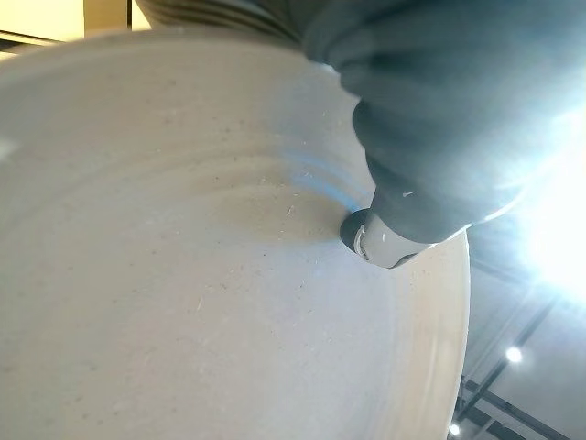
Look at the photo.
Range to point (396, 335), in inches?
6.2 in
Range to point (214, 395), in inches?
4.4 in
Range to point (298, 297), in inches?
4.9 in
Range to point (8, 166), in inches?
2.5 in
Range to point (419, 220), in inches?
3.4 in
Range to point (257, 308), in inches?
4.6 in
